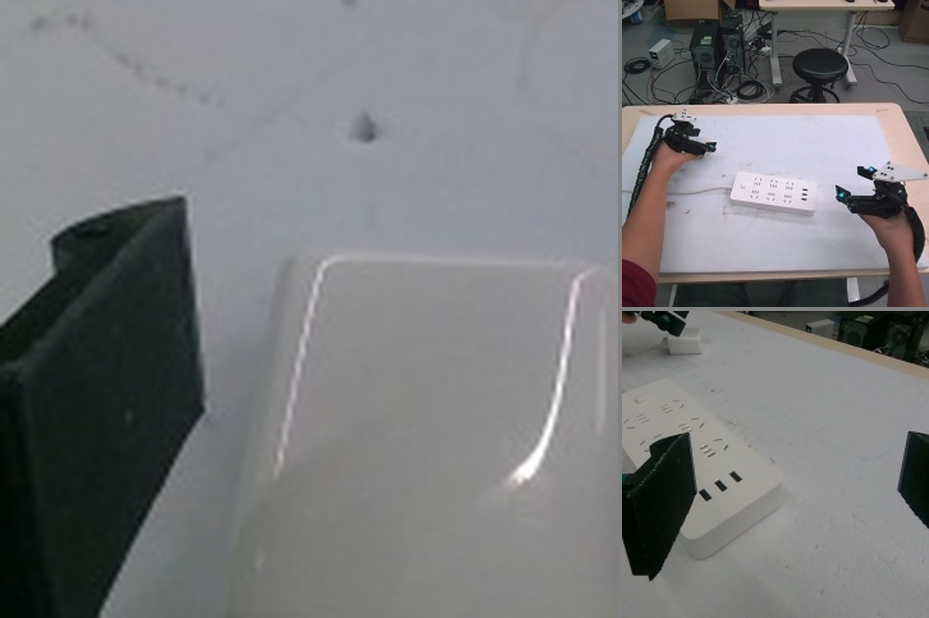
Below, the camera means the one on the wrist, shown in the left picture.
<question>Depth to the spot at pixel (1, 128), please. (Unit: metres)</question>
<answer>0.179 m</answer>
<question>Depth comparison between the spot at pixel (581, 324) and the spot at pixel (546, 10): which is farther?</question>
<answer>the spot at pixel (546, 10)</answer>
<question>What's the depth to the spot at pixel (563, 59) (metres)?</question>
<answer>0.170 m</answer>
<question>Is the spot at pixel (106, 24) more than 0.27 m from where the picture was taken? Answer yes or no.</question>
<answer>no</answer>
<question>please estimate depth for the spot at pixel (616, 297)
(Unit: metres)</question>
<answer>0.120 m</answer>
